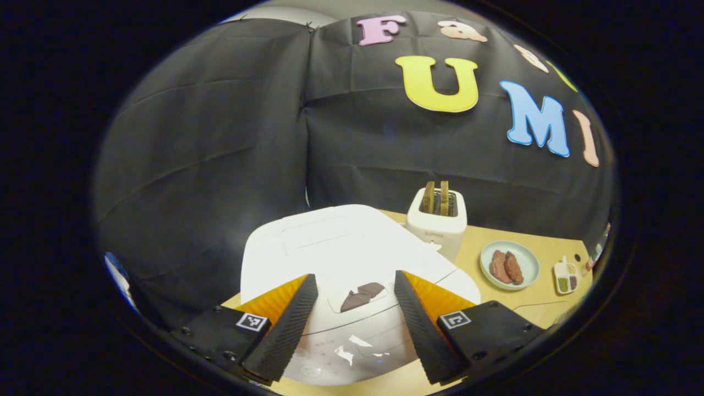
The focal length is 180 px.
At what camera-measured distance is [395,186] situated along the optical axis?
713 millimetres

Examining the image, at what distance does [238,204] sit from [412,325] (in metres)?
0.818

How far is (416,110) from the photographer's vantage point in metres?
0.565

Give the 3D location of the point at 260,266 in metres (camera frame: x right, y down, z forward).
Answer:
(-0.111, 0.090, 0.178)

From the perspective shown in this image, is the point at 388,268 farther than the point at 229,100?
No

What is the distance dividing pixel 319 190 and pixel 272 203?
25.8 centimetres

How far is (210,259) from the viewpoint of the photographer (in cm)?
57.3

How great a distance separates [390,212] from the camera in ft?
2.340

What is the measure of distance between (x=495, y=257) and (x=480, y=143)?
449mm

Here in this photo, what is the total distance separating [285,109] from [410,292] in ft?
3.111

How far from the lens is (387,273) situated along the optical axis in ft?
0.546

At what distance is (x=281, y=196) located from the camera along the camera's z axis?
33.48 inches

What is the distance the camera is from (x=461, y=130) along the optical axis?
0.512 meters

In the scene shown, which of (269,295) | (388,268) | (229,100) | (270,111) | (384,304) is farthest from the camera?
(270,111)

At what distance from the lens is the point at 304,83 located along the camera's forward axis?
0.746 meters

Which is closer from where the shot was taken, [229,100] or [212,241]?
[229,100]

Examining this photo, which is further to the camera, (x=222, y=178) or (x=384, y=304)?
(x=222, y=178)

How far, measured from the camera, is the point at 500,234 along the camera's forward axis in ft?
1.401

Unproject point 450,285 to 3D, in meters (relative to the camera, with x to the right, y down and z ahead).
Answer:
(0.090, 0.089, 0.127)

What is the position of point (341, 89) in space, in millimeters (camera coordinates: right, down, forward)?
(-53, -585, 666)

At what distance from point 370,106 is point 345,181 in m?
0.406

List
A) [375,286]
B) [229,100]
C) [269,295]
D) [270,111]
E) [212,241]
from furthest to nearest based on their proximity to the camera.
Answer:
[270,111] → [212,241] → [229,100] → [375,286] → [269,295]

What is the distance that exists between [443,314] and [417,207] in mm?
262
